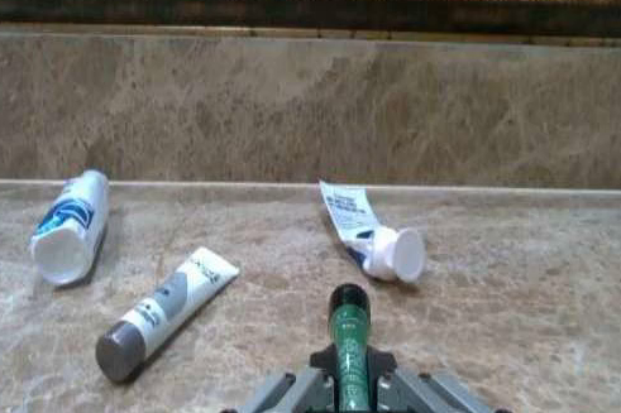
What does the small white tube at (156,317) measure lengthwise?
10.9 cm
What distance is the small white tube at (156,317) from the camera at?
23.3 cm
